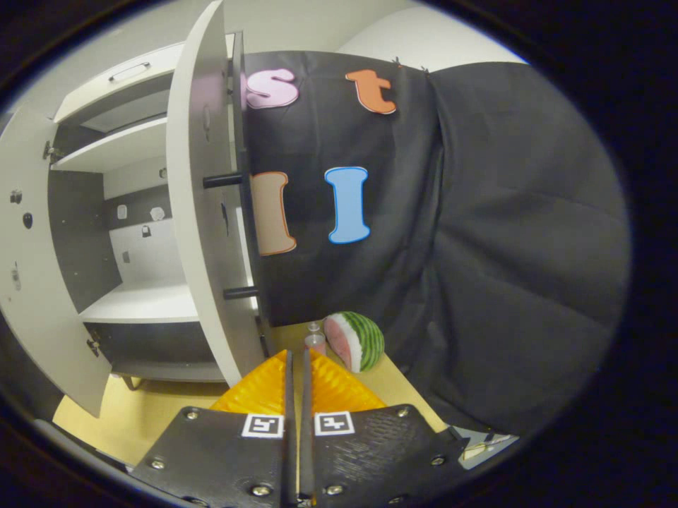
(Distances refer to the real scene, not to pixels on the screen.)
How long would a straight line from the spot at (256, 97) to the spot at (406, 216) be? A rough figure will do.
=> 66 cm
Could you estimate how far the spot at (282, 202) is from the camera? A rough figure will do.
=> 63 cm
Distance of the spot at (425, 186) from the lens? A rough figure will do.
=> 74 cm
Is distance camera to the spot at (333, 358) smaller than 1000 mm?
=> yes
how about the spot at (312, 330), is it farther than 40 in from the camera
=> no
